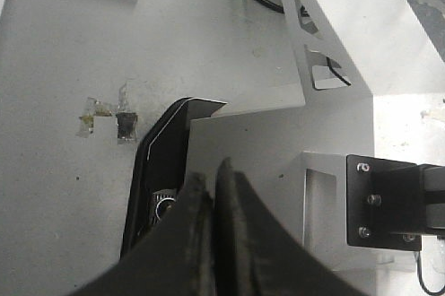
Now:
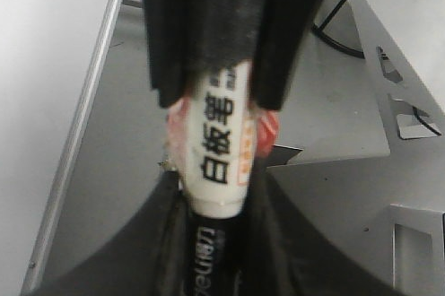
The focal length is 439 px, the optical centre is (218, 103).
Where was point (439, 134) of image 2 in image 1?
[349, 85]
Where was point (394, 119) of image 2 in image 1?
[309, 70]
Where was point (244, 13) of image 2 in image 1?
moved
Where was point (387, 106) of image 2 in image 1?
[303, 57]
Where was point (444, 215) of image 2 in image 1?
[347, 157]
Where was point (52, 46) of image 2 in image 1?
out of view
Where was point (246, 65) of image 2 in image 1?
moved
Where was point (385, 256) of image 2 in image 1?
[297, 199]
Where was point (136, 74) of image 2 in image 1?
[52, 23]
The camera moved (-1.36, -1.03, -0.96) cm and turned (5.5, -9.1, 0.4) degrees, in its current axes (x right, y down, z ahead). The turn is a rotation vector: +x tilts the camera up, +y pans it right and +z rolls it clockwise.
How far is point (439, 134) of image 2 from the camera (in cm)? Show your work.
Match in image 1: (349, 85)
Lens distortion: small
With the camera's turn undone = (349, 85) rotated by (-5.5, 9.1, -0.4) degrees = (430, 126)
Parallax in x = 430 - 439 = -9 px, too small to triangulate
Estimated depth: about 51.8 cm
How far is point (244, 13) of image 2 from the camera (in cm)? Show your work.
Match in image 1: it moved, so can't triangulate
Estimated depth: about 8.6 cm
